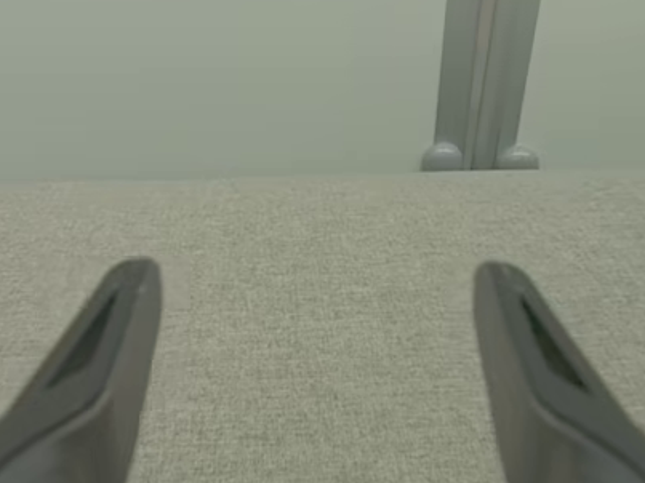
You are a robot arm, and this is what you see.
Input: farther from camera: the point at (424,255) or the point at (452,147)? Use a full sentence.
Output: Between the point at (452,147) and the point at (424,255), the one that lies farther from the camera is the point at (452,147).
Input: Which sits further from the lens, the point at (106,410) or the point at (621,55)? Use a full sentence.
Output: Between the point at (621,55) and the point at (106,410), the greater distance from the camera belongs to the point at (621,55).
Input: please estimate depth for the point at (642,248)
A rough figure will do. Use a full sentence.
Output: The point at (642,248) lies at roughly 35 centimetres from the camera.
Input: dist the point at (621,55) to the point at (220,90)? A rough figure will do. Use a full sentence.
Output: A string stretched from the point at (621,55) to the point at (220,90) would measure 36 centimetres.
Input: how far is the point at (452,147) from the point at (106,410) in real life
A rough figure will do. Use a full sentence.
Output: In the real scene, the point at (106,410) and the point at (452,147) are separated by 69 centimetres, point to point.
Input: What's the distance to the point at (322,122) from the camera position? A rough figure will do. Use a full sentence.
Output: The distance from the camera to the point at (322,122) comes out to 73 centimetres.
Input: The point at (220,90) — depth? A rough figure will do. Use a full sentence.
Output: The distance from the camera to the point at (220,90) comes out to 70 centimetres.
